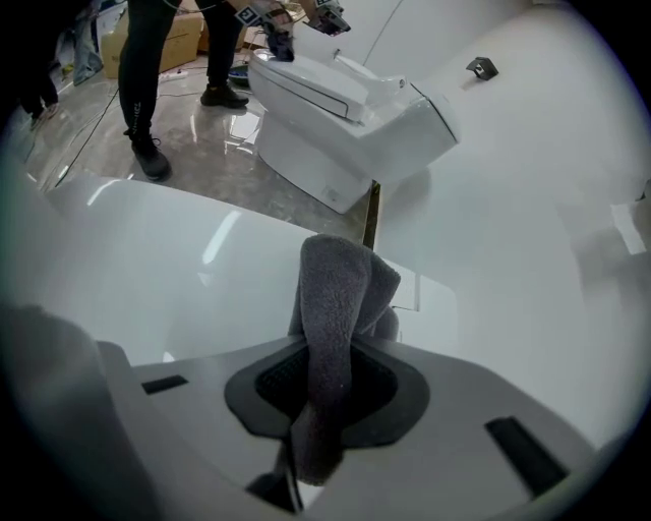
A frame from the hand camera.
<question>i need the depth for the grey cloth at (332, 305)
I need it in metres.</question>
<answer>0.096 metres</answer>
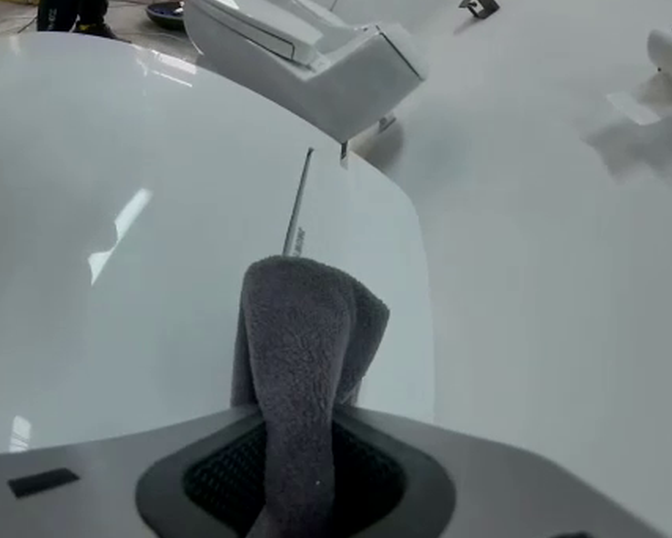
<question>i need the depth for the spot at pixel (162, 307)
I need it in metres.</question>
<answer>0.106 metres</answer>
